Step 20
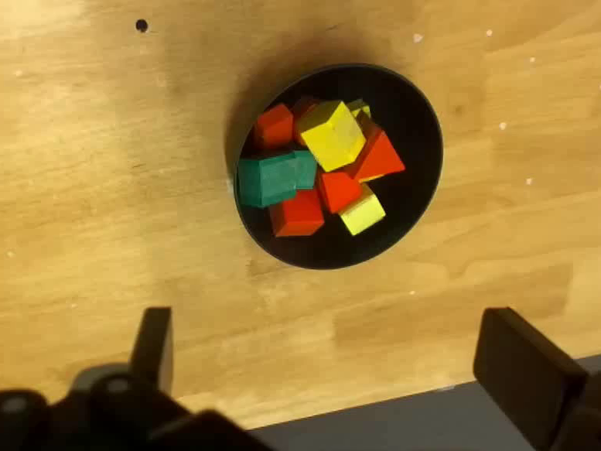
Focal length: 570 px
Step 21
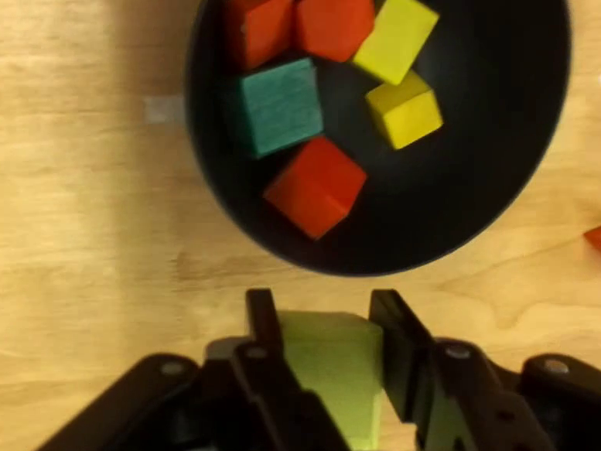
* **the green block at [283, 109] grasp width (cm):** 4.1
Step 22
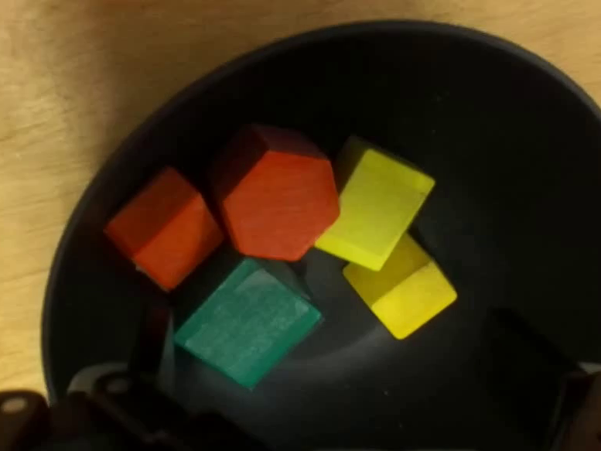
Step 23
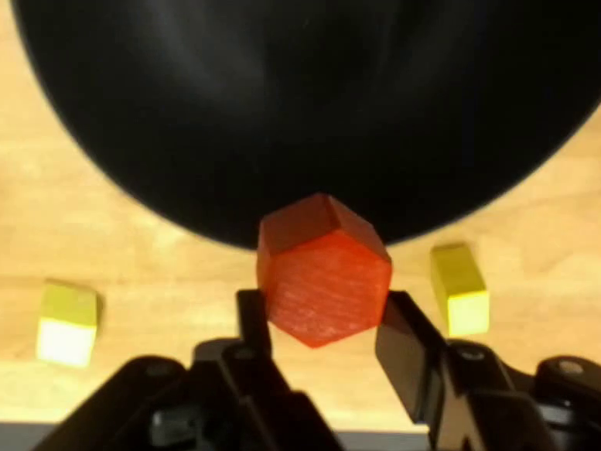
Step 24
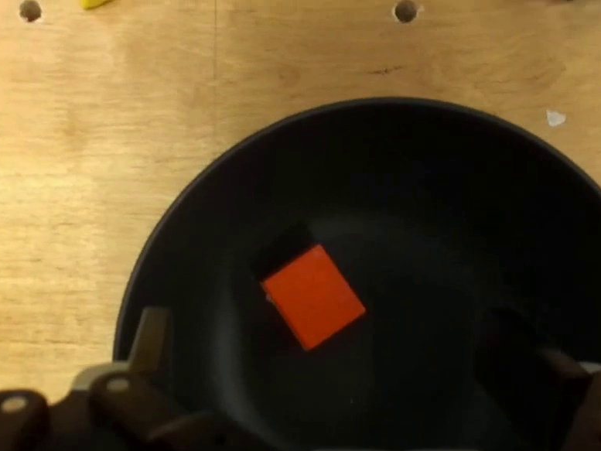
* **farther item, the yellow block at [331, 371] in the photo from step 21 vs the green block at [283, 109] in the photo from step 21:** green block
